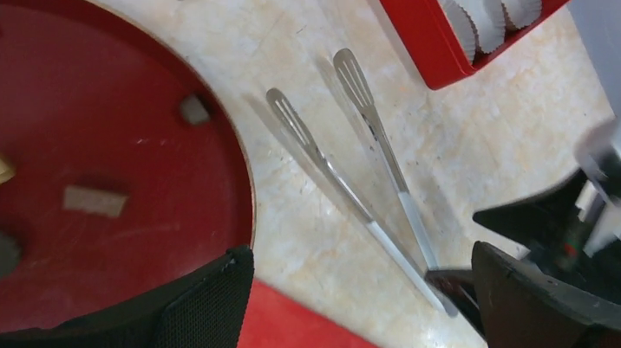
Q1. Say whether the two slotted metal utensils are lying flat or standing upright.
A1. lying flat

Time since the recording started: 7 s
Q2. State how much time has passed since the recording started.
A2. 7 s

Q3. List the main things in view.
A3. two slotted metal utensils, a round red tray with small pieces on it, a red box with white ruffled items, black gripper parts

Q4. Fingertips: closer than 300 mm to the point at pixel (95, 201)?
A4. Yes

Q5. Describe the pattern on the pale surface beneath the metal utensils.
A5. It has a mottled, marble-like pattern of cream and light tan patches.

